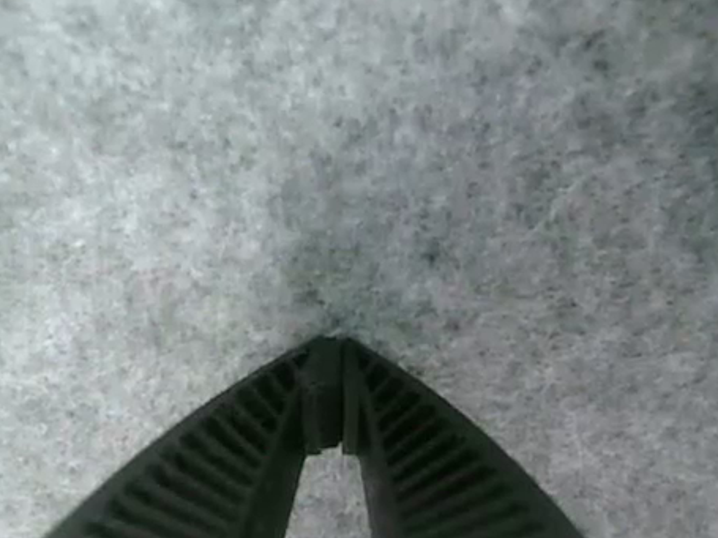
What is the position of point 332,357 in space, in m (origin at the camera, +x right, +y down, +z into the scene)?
(-0.004, 0.014, 0.112)

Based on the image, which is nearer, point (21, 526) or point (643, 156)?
point (643, 156)

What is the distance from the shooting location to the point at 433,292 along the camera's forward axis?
0.115 m

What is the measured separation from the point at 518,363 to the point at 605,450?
0.075 feet

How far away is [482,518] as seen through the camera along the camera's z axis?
8.6 centimetres

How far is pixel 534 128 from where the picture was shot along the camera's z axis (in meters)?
0.105

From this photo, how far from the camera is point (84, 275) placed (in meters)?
0.114

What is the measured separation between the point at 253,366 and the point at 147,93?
4.6 cm

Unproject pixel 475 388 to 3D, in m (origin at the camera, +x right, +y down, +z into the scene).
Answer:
(0.020, 0.020, 0.121)

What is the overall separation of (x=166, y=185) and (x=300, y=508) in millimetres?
62

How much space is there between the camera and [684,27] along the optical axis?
100mm

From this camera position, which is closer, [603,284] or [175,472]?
[175,472]

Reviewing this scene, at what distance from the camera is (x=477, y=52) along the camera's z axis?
0.101m

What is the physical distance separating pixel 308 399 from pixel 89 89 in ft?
0.181

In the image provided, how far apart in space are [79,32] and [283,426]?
0.062 metres

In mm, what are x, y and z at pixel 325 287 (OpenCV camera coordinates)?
(-5, 3, 114)

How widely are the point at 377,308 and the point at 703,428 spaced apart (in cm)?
6.0

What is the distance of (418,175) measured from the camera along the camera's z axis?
0.354 ft

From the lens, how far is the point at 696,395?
121 mm

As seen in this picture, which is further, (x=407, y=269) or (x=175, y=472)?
(x=407, y=269)

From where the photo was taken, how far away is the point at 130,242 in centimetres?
11.2
